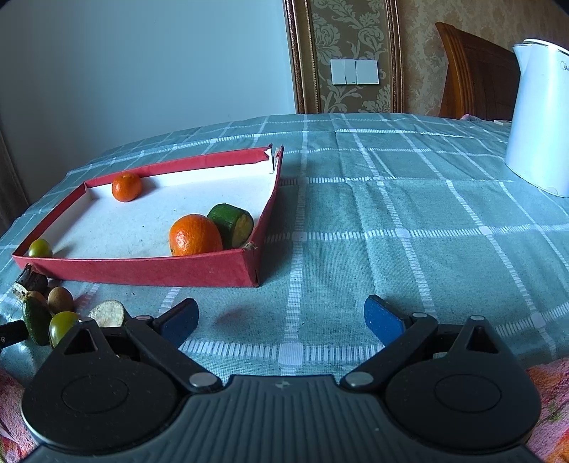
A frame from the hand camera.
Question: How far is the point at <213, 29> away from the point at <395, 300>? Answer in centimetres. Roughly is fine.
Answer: Just about 91 cm.

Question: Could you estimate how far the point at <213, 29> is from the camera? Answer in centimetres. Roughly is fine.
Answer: 65 cm or so.

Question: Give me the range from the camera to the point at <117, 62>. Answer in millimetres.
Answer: Roughly 634 mm.

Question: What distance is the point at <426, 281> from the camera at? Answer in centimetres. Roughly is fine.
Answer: The depth is 17 cm.

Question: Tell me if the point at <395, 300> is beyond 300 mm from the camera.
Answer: No

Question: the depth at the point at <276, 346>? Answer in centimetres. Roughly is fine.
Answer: The depth is 14 cm.

